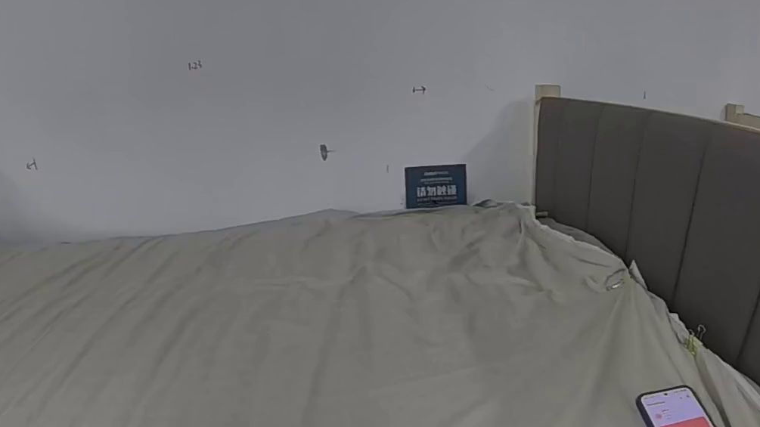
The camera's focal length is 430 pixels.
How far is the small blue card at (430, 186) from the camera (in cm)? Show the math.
True size ≈ 17.8 cm
Edges: (405, 188), (465, 184)
Apparent size = √((465 - 405)² + (188 - 184)²) = 60 px
Depth = focal length × true size / apparent size = 430 × 17.8 / 60 = 127.6 cm
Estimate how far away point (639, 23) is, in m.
1.02
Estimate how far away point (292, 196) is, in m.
1.21
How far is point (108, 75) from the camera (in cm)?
105.7
